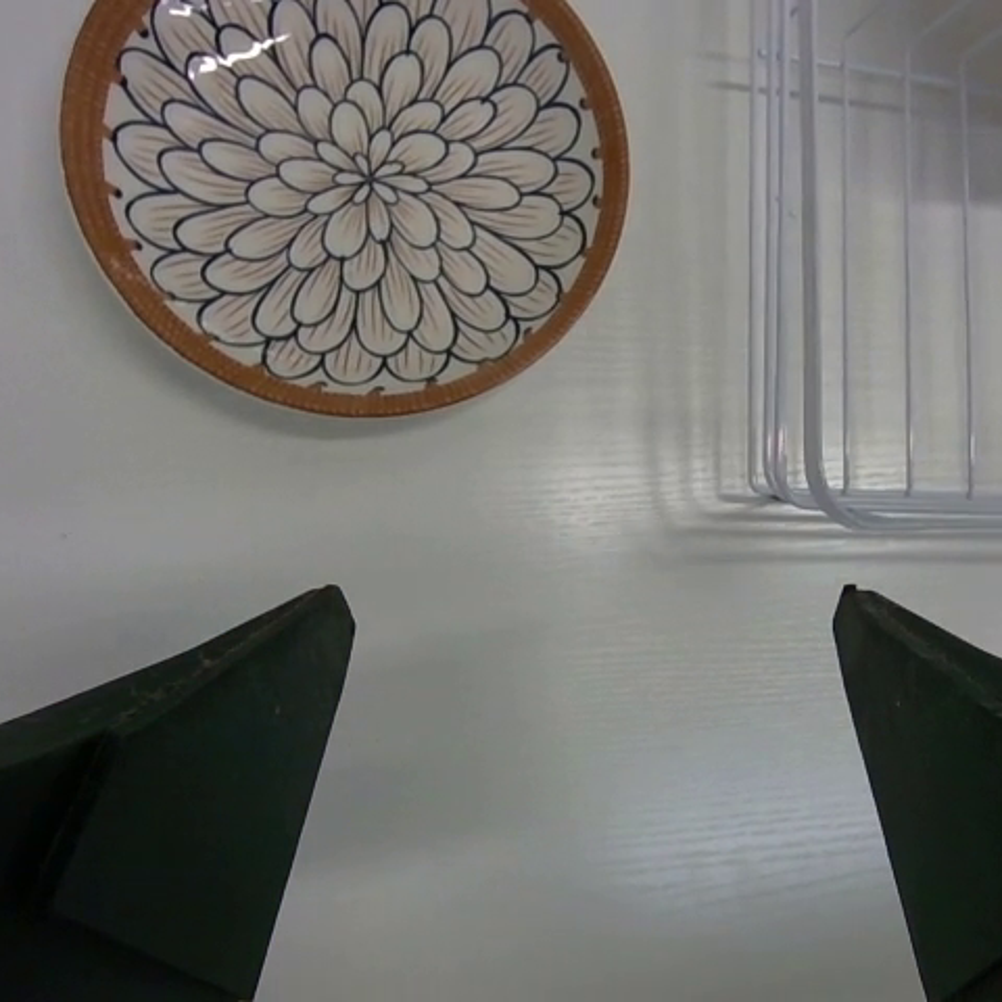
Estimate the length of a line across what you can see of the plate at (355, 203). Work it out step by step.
Real size ~ 19.7 cm
Opposite edges: (74, 207), (625, 207)
Size in pixels = 625 - 74 = 551 px
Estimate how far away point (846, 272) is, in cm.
37.7
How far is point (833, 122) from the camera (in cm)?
38.6
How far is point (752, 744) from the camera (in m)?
0.352
